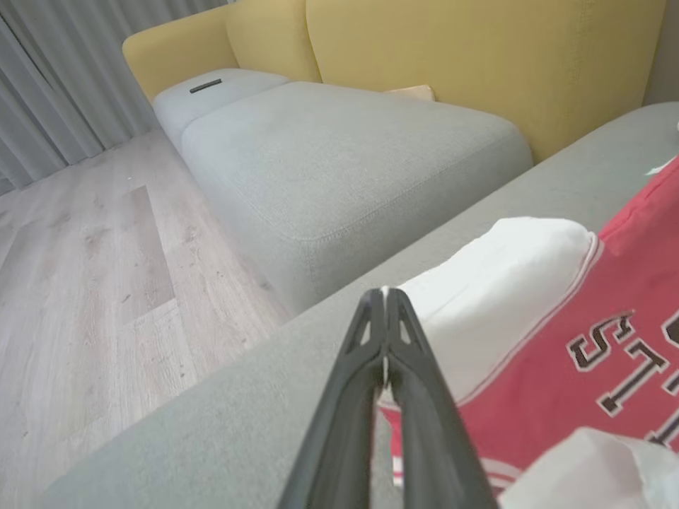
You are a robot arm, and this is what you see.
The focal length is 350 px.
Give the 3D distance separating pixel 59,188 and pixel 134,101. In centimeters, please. Roughly 101.3 cm
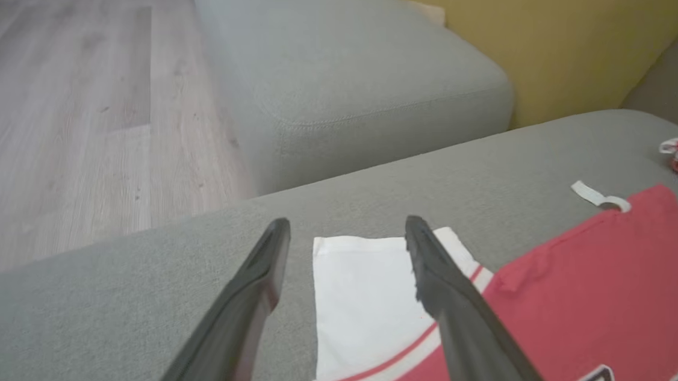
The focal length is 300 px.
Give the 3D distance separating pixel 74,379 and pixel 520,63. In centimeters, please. Roughly 85.5 cm
